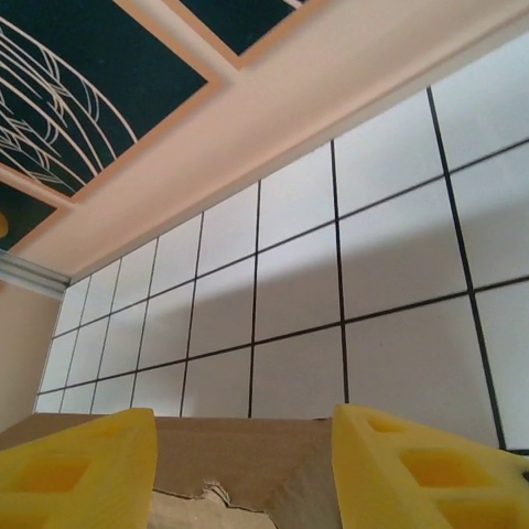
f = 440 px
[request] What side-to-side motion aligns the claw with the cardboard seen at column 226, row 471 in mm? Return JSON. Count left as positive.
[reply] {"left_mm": 5}
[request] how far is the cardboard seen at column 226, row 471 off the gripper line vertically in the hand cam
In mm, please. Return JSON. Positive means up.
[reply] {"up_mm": -48}
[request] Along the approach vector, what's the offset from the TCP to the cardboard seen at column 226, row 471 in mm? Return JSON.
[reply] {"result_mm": 28}
